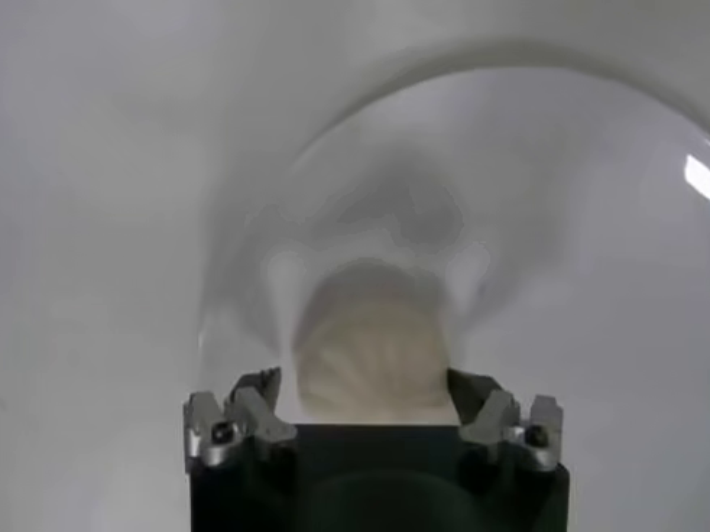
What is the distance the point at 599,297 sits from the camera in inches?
10.22

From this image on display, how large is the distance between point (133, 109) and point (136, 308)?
101mm

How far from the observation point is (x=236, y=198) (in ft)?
0.793

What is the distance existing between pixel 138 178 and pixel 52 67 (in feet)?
0.224

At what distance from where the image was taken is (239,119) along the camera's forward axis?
0.785 feet

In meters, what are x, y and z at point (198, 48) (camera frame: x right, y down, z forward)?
(-0.079, -0.110, 0.235)

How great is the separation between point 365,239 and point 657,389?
0.605 feet

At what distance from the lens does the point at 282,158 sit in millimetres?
243

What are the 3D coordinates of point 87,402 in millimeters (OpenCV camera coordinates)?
(-140, 71, 241)

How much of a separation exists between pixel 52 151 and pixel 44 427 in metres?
0.142

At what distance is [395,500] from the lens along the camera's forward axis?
4.94 inches

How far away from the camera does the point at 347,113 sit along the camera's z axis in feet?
0.801

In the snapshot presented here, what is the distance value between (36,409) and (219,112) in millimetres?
181

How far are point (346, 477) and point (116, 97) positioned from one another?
0.211 m

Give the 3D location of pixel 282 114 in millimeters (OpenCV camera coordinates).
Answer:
(-37, -77, 241)

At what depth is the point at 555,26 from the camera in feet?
0.826

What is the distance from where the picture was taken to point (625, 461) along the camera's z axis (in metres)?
0.268

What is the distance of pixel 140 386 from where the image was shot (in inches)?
9.56
